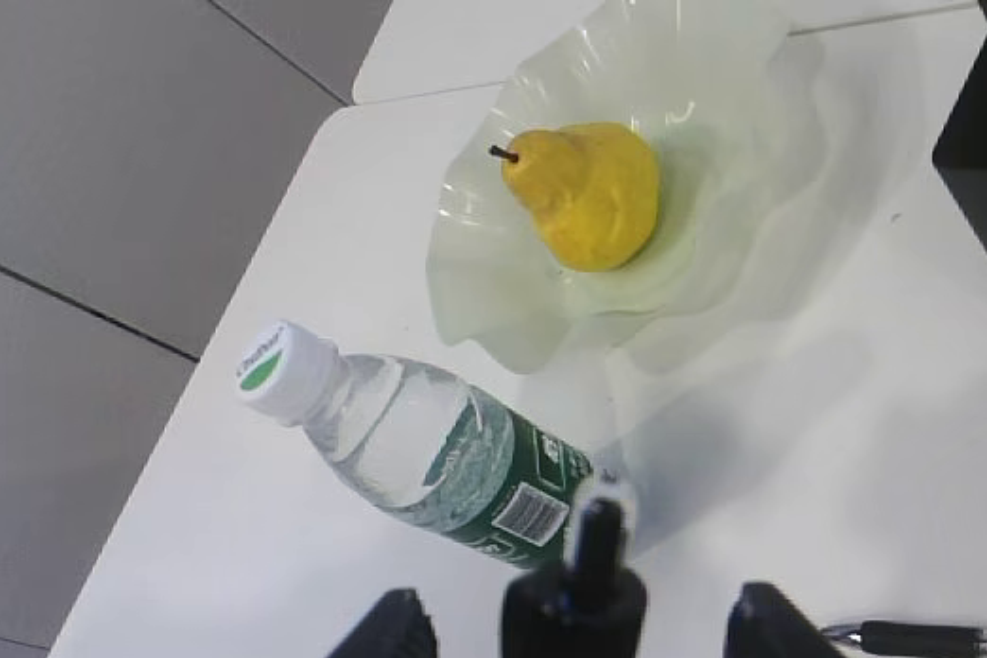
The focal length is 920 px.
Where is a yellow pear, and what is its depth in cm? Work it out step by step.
Location: (585, 178)
Opposite edges: (561, 129), (623, 263)
Span in pixels = sqrt((623 - 561)^2 + (263 - 129)^2) = 148 px
Real span: about 7.1 cm
Distance = focal length * real span / span in pixels = 920 * 7.1 / 148 = 44.1 cm
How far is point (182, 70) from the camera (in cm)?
117.6
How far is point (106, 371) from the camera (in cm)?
117.0
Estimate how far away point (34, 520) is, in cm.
114.5
